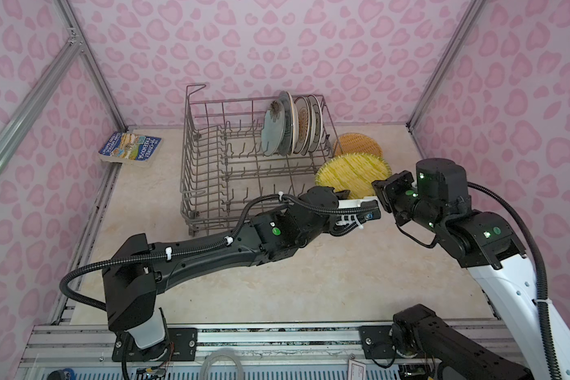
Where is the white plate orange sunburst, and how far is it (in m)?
(304, 120), 0.966 m
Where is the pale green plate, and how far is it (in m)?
(273, 124), 1.079 m
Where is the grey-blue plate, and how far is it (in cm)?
(286, 96), 95.7 cm
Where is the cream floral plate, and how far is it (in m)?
(313, 103), 0.978 m
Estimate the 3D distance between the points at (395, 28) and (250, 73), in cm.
48.9
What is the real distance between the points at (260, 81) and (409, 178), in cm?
65.4
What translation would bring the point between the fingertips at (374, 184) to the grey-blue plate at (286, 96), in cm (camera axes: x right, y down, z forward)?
-17.6, -24.9, 25.6
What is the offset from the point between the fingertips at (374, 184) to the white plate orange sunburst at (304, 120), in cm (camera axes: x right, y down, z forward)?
-11.5, -17.4, 26.4
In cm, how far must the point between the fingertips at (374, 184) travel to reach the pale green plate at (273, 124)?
46.4
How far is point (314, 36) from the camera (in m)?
0.989
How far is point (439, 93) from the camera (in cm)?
110.1
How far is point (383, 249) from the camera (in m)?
0.906
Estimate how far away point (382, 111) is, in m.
1.218
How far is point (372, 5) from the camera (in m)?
0.911
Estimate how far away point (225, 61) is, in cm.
104.6
